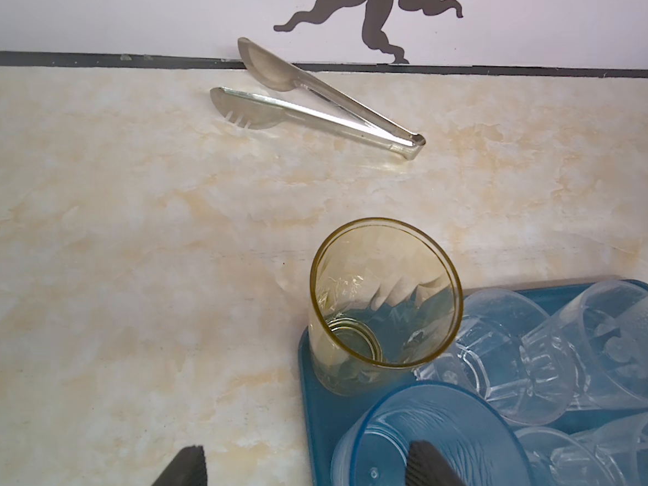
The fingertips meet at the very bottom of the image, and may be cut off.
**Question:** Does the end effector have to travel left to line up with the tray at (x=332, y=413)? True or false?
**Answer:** false

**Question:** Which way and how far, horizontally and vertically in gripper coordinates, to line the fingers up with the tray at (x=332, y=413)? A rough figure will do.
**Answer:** 1 inch to the right, 6 inches down

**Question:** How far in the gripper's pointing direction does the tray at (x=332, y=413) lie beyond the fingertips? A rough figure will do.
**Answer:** 6 inches

